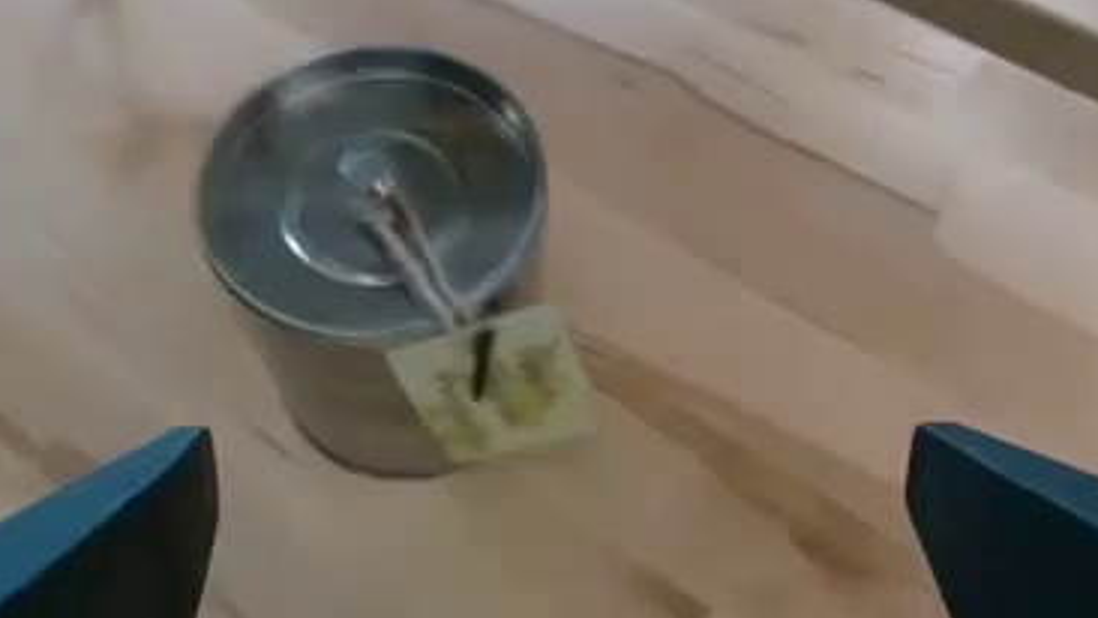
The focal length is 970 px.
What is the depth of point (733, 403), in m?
0.277
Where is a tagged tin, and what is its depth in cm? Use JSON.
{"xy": [373, 256], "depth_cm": 20.3}
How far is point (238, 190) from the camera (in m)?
0.212
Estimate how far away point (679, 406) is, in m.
0.277
